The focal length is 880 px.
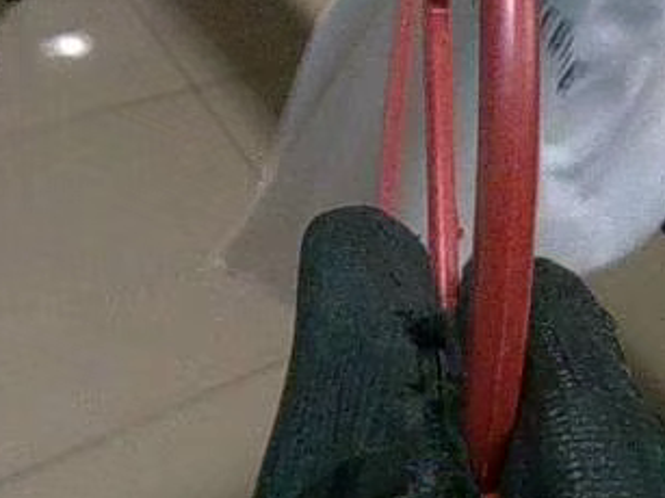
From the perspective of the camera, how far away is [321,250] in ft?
0.286

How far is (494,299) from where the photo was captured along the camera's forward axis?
6.6 centimetres

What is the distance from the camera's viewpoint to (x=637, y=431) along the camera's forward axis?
6.3 centimetres

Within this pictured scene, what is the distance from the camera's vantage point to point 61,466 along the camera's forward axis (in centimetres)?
101.0

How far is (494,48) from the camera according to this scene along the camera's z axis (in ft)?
0.219

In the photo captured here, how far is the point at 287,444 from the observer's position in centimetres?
6.4

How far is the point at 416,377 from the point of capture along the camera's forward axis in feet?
0.218

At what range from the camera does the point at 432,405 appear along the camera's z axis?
64 mm
